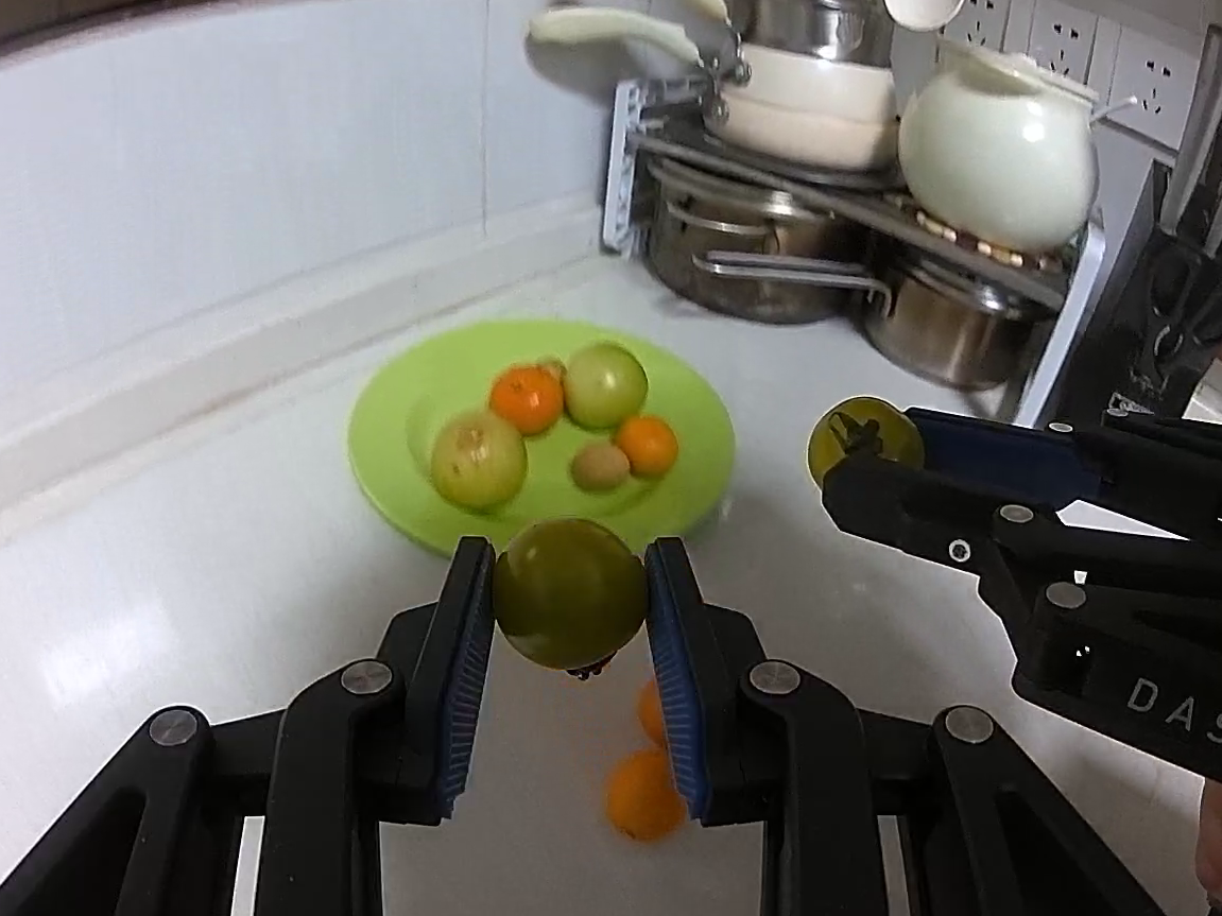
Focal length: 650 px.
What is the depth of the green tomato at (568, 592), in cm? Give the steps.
Real span ≈ 2.7 cm
Edges: (514, 649), (621, 538)
Apparent span = √((621 - 514)² + (649 - 538)²) = 154 px
Distance = focal length · real span / apparent span = 650 · 2.7 / 154 = 11.4 cm
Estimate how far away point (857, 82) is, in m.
0.42
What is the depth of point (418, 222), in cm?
46.4
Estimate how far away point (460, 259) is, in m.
0.49
